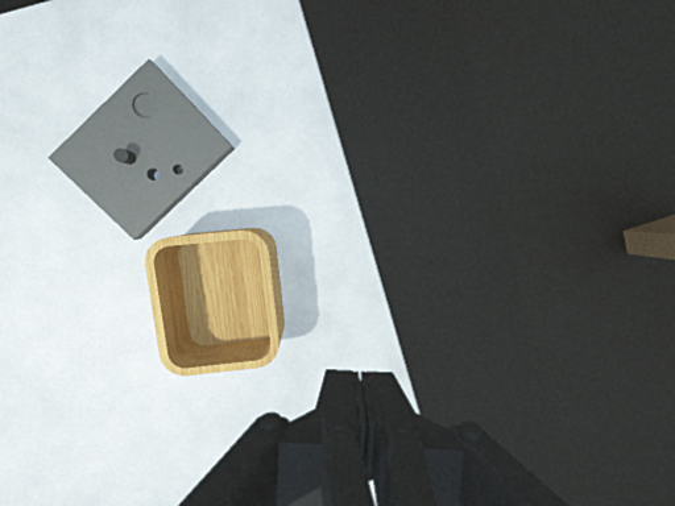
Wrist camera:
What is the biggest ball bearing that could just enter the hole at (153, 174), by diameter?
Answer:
about 0.5 in
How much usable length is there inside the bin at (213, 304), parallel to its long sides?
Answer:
about 4.8 in
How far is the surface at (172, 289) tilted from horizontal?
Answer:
about 90 deg
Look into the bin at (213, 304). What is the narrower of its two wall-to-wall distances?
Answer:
about 3.9 in
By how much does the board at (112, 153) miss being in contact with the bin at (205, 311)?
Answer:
about 1.1 in
